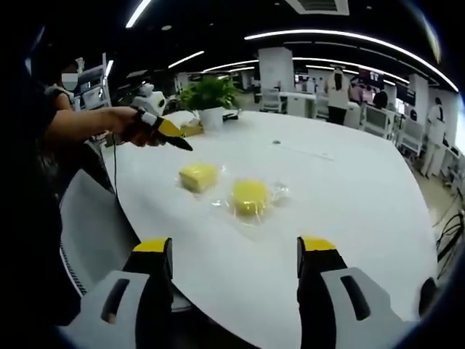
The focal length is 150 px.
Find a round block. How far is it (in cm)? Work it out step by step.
Position in the image: (248, 196)
Endpoints: (249, 179), (249, 216)
Size in pixels = 216 − 179 = 37 px
True size ≈ 8.1 cm
Depth = focal length × true size ÷ size in pixels = 150 × 8.1 ÷ 37 = 32.8 cm
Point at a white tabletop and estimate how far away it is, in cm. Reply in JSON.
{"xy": [363, 196], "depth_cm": 29.9}
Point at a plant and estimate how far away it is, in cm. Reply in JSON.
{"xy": [211, 98], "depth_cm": 76.5}
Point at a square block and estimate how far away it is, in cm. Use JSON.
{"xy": [197, 176], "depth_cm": 38.9}
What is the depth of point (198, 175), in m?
0.391
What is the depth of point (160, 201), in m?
0.377
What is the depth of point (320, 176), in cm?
40.0
